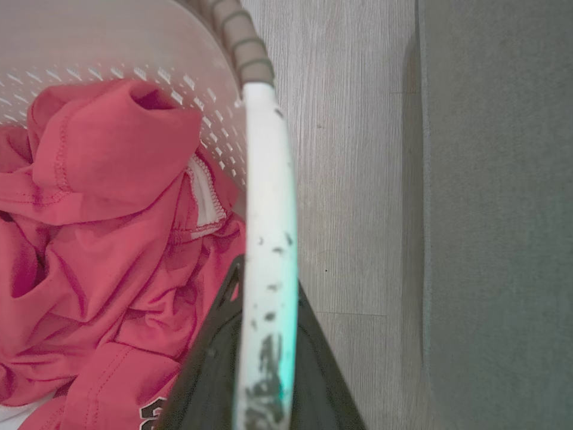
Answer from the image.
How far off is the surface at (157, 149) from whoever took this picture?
approx. 146 mm
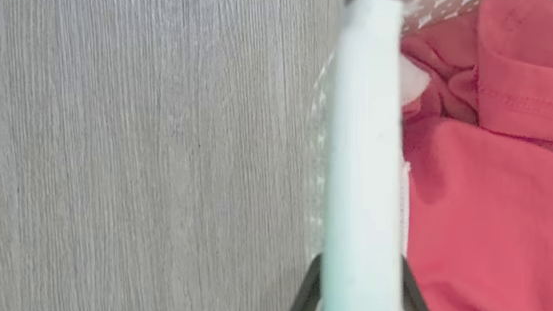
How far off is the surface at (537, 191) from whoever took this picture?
approx. 162 mm
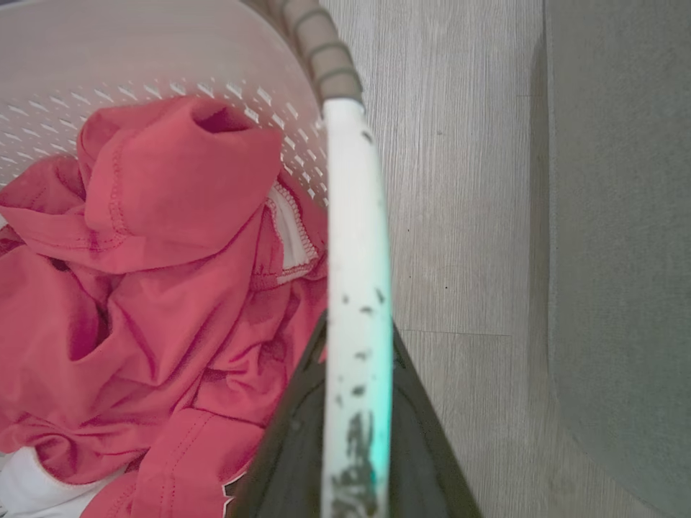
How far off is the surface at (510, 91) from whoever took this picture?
approx. 469 mm
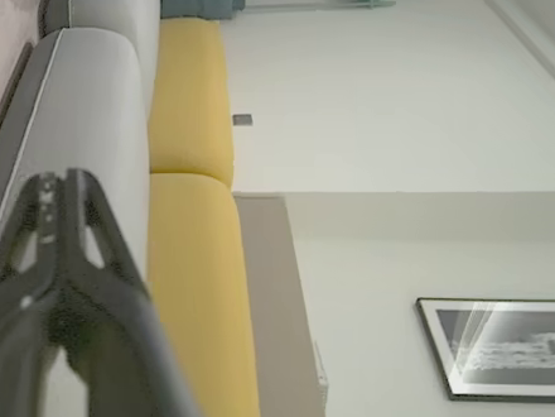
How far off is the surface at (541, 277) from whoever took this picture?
approx. 3089 mm
